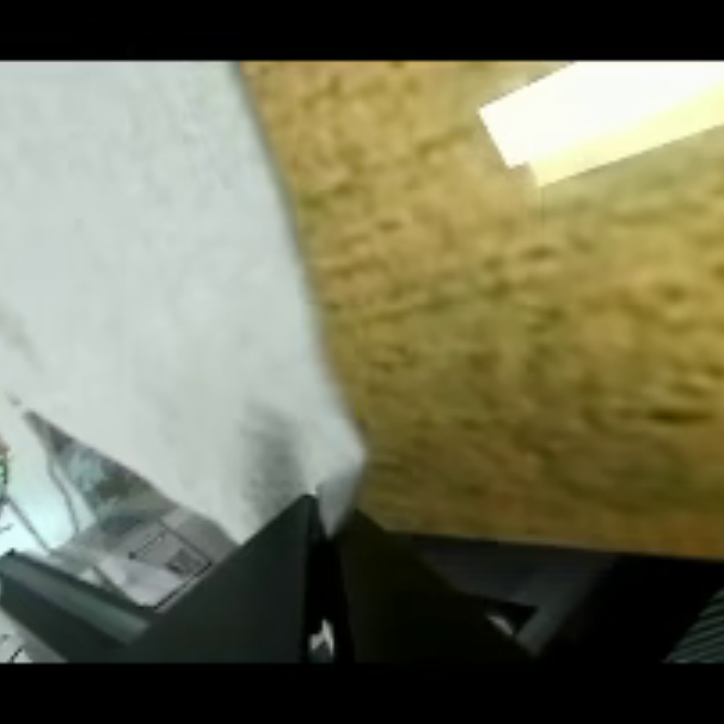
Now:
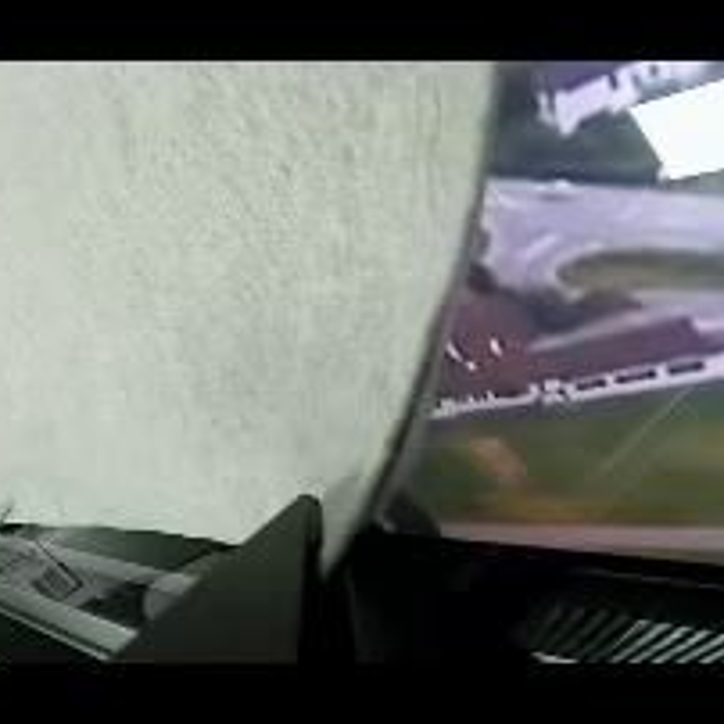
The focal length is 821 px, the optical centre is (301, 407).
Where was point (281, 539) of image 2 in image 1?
on the gripper
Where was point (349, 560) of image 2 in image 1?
on the gripper
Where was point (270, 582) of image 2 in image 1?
on the gripper
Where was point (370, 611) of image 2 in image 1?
on the gripper
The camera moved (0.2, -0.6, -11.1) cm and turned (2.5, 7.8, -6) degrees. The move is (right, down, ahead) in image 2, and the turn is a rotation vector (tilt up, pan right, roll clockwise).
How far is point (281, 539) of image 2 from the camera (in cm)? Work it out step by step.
Match in image 1: it moves with the camera, so can't triangulate
Estimated depth ≈ 13.9 cm
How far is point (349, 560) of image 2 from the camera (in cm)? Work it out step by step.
Match in image 1: it moves with the camera, so can't triangulate
Estimated depth ≈ 13.3 cm
